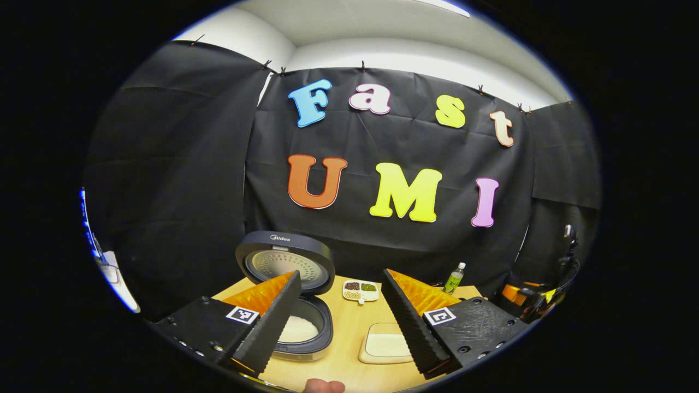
the point at column 303, row 148 depth from viewpoint	83.7 cm
the point at column 467, row 291 range from camera	57.8 cm
the point at column 449, row 120 z distance from camera	72.7 cm
the point at column 402, row 146 distance from viewpoint	77.9 cm
the point at column 268, row 152 observed depth	83.6 cm
the point at column 402, row 146 ↔ the point at column 422, row 231 distance	48.2 cm
